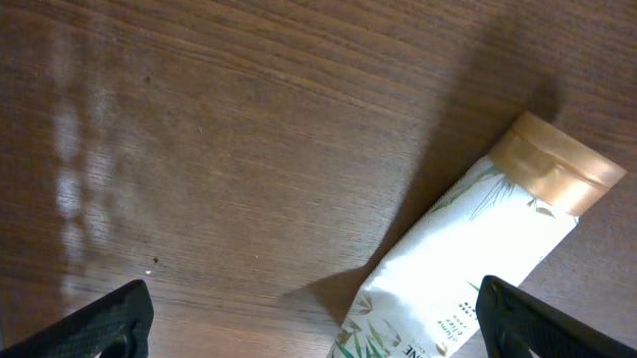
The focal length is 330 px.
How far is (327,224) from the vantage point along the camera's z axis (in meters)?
0.20

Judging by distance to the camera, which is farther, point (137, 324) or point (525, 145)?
point (525, 145)

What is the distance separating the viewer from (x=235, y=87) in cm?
16.0

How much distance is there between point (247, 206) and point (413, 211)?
9.7 cm

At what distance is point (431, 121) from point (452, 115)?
0.01 m

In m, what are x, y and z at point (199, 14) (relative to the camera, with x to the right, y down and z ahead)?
(-0.053, -0.073, 0.145)

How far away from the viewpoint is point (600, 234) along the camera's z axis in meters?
0.21

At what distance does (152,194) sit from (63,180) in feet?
0.16

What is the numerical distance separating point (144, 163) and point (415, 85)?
0.15m

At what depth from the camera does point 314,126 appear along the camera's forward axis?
0.560ft

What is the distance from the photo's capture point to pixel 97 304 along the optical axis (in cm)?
7.5

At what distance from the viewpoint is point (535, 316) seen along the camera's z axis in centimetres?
7.3

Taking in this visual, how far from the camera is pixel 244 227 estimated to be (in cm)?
19.7

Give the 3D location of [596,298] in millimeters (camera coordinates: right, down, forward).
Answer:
(198, 85, 234)

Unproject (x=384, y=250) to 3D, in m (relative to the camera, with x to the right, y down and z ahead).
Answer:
(0.041, 0.045, 0.208)

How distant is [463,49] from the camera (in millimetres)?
156

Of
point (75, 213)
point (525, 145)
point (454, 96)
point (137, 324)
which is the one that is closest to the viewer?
point (137, 324)

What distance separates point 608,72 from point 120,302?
226 millimetres

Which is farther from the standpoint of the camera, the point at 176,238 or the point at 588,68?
the point at 176,238

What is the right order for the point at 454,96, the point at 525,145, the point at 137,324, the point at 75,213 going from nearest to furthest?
the point at 137,324 → the point at 525,145 → the point at 454,96 → the point at 75,213

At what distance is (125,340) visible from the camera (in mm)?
83

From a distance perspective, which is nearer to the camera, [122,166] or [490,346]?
[490,346]

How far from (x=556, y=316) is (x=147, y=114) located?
0.583 feet
